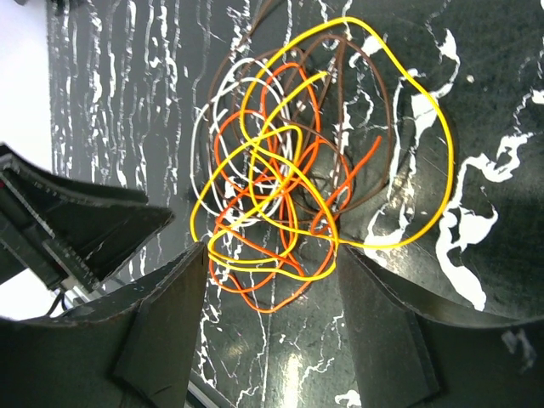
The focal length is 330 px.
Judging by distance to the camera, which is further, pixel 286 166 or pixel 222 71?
pixel 222 71

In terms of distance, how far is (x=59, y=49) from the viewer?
1.809ft

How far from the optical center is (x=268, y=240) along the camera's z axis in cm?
24.8

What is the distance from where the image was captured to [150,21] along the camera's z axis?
34.0 centimetres

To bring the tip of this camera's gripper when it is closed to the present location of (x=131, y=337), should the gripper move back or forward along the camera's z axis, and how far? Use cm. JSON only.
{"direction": "back", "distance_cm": 8.0}

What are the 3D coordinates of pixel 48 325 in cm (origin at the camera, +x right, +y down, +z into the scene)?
(-3.0, 1.6, 4.4)

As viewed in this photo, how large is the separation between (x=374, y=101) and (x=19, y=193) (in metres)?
0.22

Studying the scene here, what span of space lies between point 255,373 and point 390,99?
0.23 metres

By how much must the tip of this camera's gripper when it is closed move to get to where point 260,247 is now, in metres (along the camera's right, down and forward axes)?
(-0.009, 0.009, 0.083)

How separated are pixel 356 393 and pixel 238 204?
0.16 meters

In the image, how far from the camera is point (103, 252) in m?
0.23

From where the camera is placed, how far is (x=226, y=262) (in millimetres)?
282

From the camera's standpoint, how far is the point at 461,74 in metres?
0.15

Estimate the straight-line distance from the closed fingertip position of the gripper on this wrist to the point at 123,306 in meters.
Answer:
0.08

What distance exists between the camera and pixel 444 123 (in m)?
0.16

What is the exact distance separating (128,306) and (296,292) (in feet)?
0.54

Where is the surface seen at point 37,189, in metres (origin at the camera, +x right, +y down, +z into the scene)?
(-0.150, -0.012, 0.208)

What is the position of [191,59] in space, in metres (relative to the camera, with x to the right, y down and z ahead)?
(-0.075, -0.132, 0.296)

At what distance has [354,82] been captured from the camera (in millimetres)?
190

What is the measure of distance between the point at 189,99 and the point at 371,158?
19.0cm

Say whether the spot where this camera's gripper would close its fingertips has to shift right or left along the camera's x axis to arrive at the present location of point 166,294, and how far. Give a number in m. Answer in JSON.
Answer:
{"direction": "left", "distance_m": 0.028}

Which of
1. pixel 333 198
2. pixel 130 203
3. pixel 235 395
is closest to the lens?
pixel 333 198

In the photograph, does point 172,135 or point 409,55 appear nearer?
point 409,55

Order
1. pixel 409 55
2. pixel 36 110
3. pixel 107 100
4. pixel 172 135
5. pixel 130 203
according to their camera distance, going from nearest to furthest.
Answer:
pixel 409 55, pixel 130 203, pixel 172 135, pixel 107 100, pixel 36 110

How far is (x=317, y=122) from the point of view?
0.21 metres

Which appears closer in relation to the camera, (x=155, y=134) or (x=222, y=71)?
(x=222, y=71)
